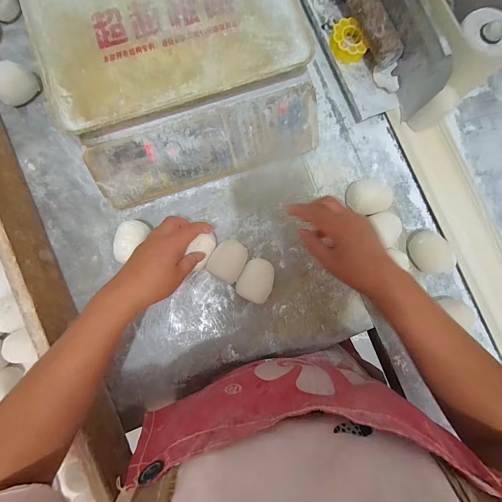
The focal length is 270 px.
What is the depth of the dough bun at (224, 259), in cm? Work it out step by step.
Edge pixels: (238, 241), (217, 278)
Real size parallel to the image plane ≈ 6.4 cm
Size in the image = sqrt((238 - 217)^2 + (278 - 241)^2) = 43 px
Distance = focal length * real size / size in the image = 270 * 6.4 / 43 = 40.2 cm
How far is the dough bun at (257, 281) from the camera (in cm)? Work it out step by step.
Edge pixels: (268, 261), (246, 300)
Real size parallel to the image plane ≈ 6.6 cm
Size in the image = sqrt((268 - 246)^2 + (300 - 261)^2) = 45 px
Distance = focal length * real size / size in the image = 270 * 6.6 / 45 = 39.6 cm
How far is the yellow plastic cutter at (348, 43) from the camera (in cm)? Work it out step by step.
Edge pixels: (349, 17), (349, 63)
Real size parallel to the image plane ≈ 7.6 cm
Size in the image = 63 - 17 = 46 px
Distance = focal length * real size / size in the image = 270 * 7.6 / 46 = 44.6 cm
